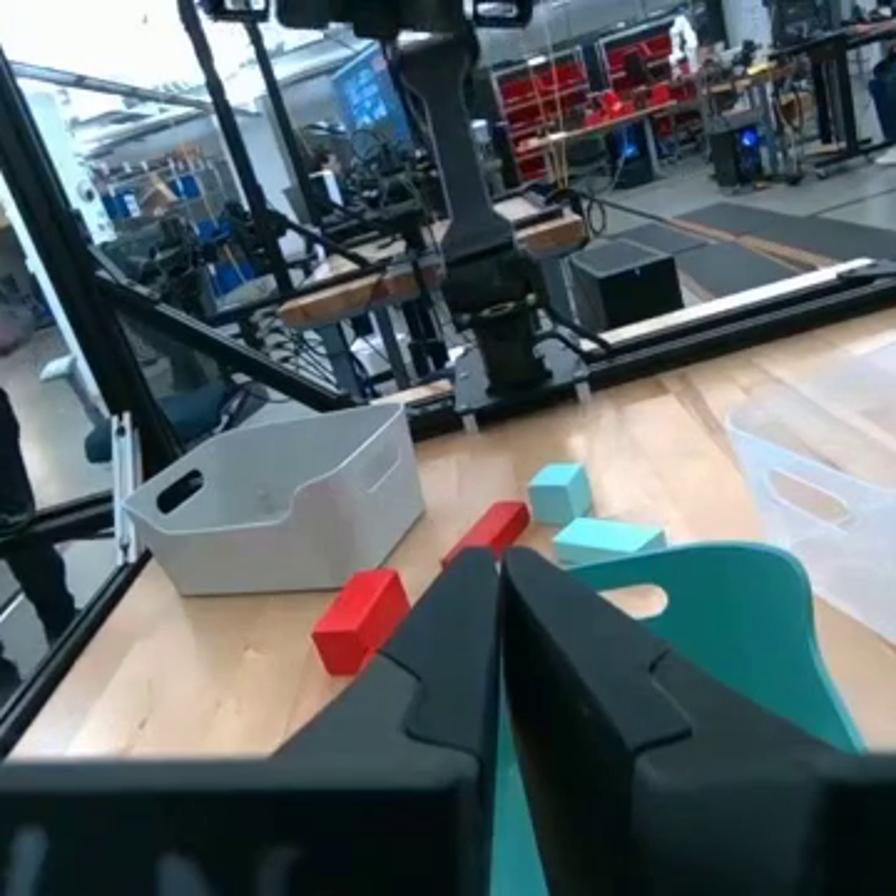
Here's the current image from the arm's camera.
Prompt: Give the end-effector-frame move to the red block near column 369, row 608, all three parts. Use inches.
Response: 1.8 inches left, 7.2 inches down, 10.9 inches forward.

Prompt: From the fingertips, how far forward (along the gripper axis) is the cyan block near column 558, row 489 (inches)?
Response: 14.5 inches.

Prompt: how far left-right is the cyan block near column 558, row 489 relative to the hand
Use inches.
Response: 2.7 inches right.

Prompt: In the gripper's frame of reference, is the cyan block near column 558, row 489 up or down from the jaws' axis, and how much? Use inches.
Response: 6.0 inches down.

